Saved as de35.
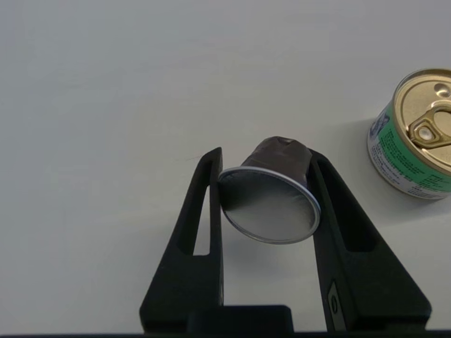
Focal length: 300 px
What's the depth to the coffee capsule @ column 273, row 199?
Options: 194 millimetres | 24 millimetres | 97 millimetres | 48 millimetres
97 millimetres

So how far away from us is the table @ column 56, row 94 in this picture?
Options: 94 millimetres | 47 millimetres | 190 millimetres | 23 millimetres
190 millimetres

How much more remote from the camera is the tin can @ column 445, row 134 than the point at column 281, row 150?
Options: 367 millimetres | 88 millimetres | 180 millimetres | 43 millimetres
43 millimetres

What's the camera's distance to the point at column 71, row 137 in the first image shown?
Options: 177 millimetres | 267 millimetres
177 millimetres

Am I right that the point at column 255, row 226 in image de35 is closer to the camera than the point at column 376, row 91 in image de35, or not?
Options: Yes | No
Yes

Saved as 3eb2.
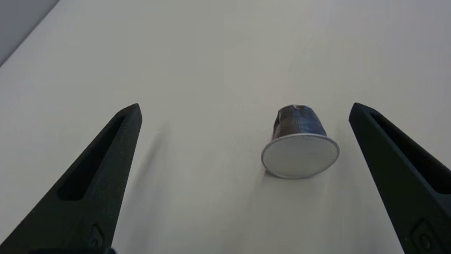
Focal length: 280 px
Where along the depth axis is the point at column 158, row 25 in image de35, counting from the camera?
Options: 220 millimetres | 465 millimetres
220 millimetres

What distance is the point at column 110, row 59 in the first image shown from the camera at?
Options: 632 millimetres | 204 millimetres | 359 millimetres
204 millimetres

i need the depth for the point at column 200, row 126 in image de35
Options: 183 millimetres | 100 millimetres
183 millimetres

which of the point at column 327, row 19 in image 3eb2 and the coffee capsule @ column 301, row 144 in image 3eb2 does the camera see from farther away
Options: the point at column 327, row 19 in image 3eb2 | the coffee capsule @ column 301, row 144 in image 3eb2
the point at column 327, row 19 in image 3eb2

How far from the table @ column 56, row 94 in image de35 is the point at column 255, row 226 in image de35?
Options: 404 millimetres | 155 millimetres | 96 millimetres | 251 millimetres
155 millimetres

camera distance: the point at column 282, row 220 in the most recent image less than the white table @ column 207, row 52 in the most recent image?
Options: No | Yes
Yes

